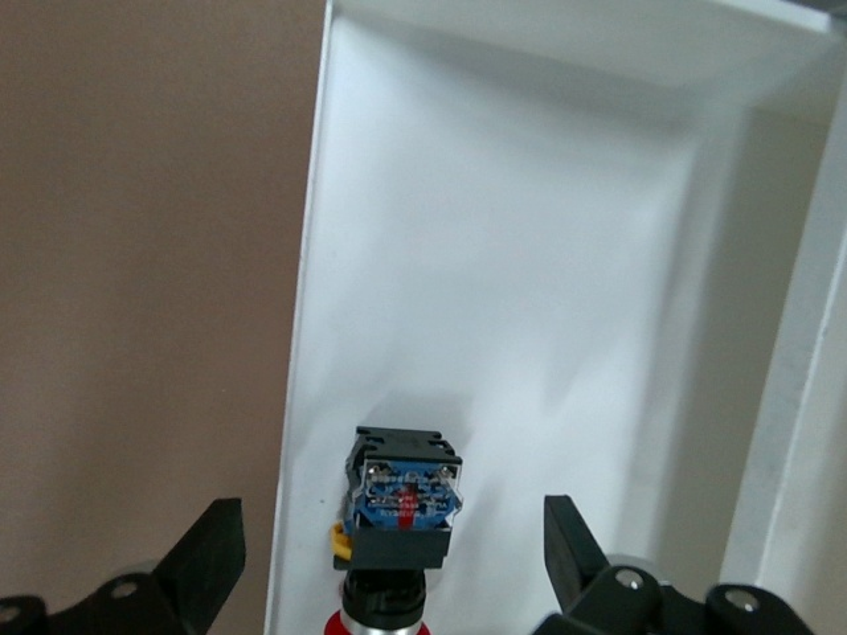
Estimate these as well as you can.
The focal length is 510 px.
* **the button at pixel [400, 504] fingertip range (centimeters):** 2
